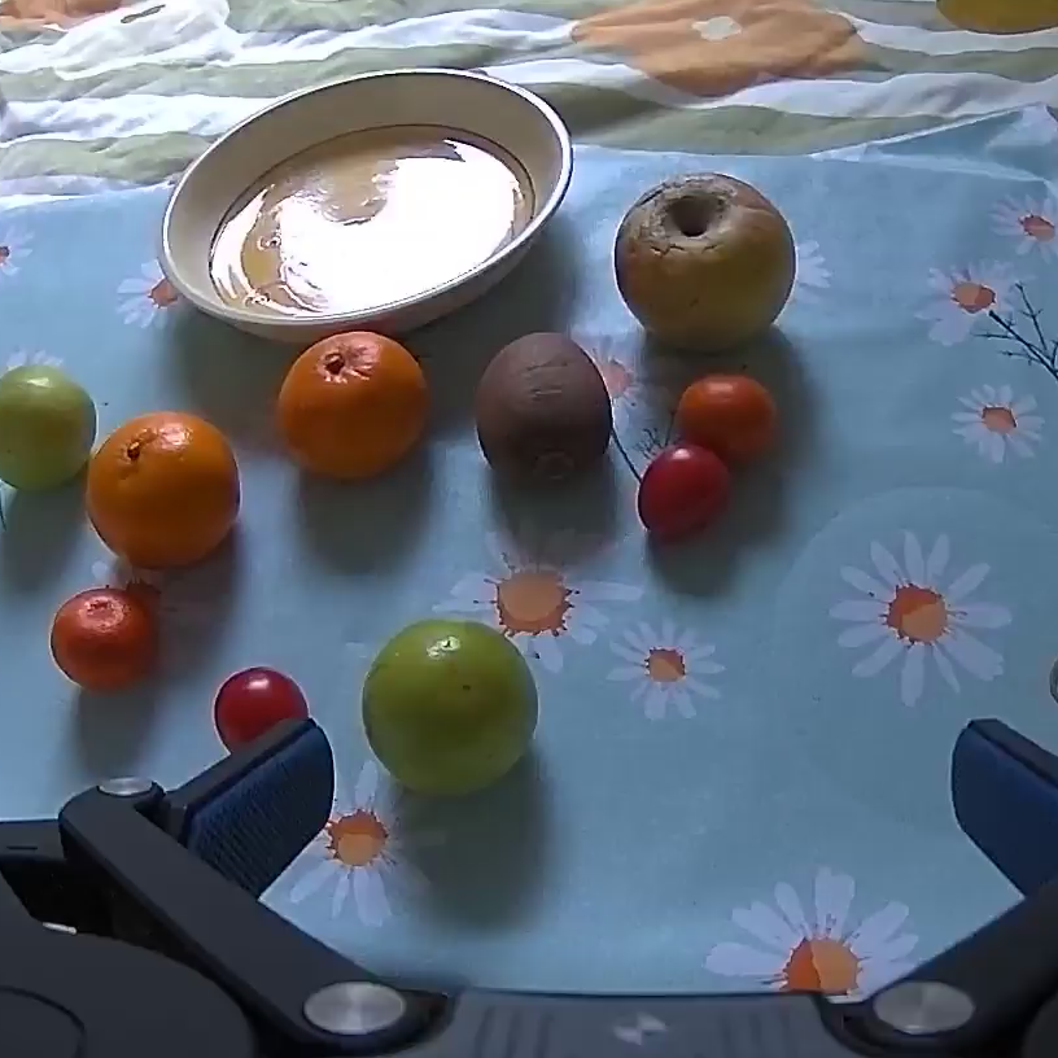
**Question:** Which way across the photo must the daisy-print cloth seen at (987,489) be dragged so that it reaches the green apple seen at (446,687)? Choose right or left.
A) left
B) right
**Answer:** A

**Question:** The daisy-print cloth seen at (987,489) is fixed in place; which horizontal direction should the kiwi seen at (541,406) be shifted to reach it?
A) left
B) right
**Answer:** B

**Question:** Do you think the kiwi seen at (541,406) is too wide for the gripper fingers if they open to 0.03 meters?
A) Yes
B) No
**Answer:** A

